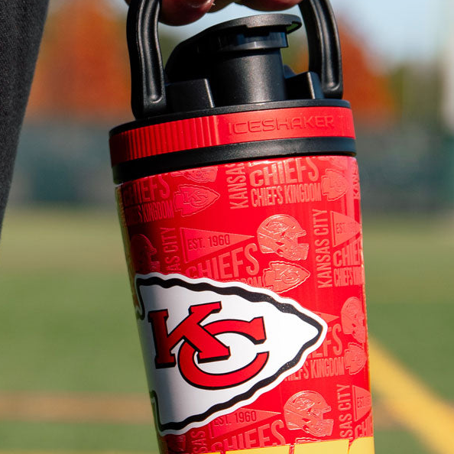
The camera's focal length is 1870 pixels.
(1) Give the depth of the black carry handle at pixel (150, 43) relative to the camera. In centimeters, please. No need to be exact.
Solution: roughly 71 cm
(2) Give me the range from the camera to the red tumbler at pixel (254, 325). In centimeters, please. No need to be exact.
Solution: roughly 67 cm
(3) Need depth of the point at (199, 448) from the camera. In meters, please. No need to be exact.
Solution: roughly 0.68 m
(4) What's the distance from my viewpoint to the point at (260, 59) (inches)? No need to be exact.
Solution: roughly 27 in
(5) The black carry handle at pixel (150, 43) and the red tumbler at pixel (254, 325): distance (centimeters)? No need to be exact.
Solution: roughly 12 cm
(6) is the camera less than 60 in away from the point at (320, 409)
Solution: yes
